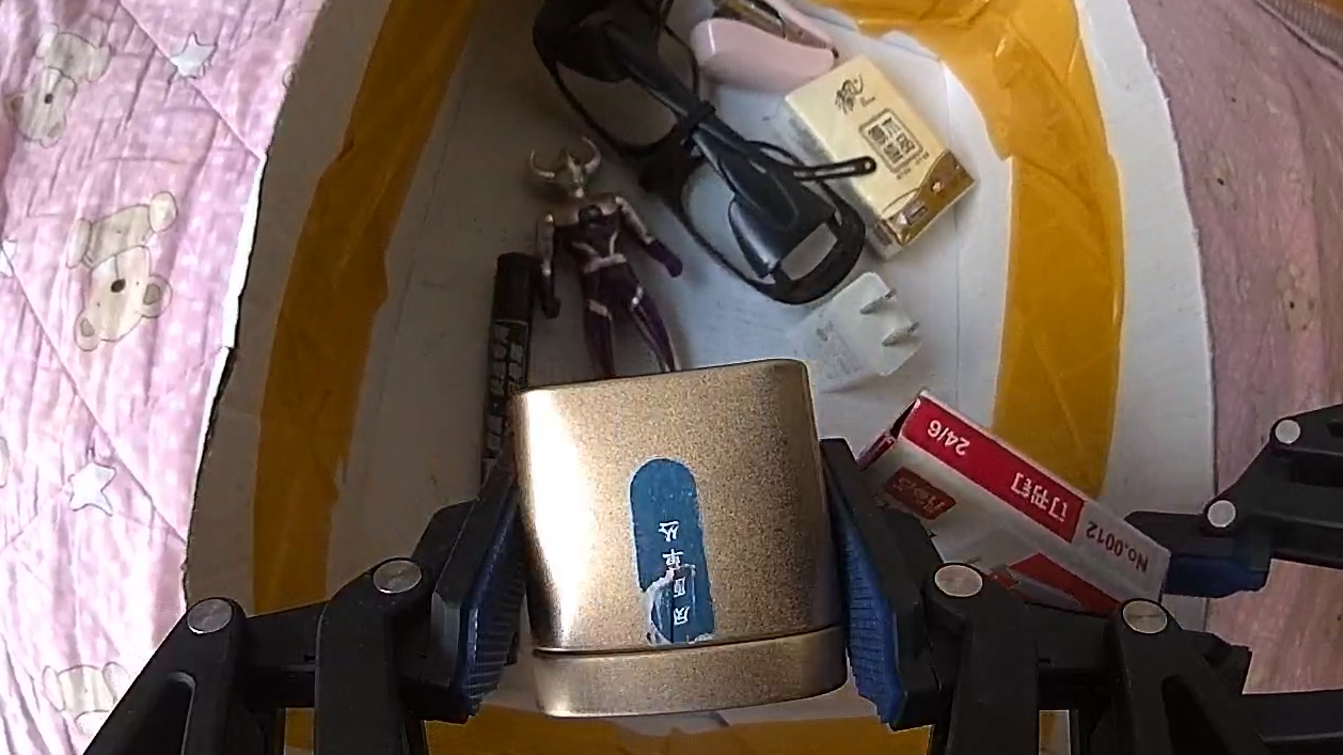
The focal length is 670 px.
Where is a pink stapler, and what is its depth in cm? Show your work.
Location: (755, 43)
Edges: (710, 17), (811, 79)
Apparent span = sqrt((811 - 710)^2 + (79 - 17)^2) = 119 px
Actual span: about 4.7 cm
Distance = focal length * actual span / apparent span = 670 * 4.7 / 119 = 26.5 cm
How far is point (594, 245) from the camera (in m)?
0.22
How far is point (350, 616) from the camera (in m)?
0.07
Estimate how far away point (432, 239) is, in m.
0.22
